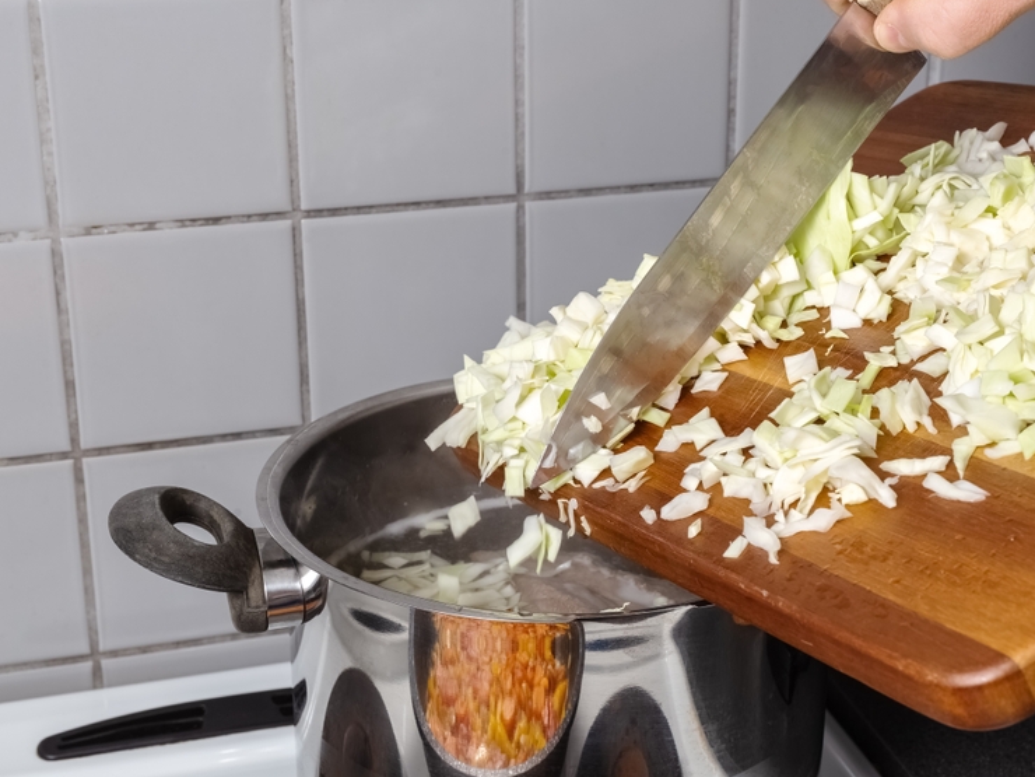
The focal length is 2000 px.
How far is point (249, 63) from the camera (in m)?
1.082
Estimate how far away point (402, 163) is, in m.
1.131
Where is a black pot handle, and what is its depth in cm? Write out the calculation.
Position in the image: (190, 555)
Opposite edges: (120, 497), (266, 601)
Size in pixels = √((266 - 120)² + (601 - 497)²) = 179 px
Physical size ≈ 7.7 cm
Depth = focal length × physical size / size in pixels = 2000 × 7.7 / 179 = 86.0 cm
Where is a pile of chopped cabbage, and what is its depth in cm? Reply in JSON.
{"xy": [974, 326], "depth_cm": 89.1}
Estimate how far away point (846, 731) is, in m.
1.118
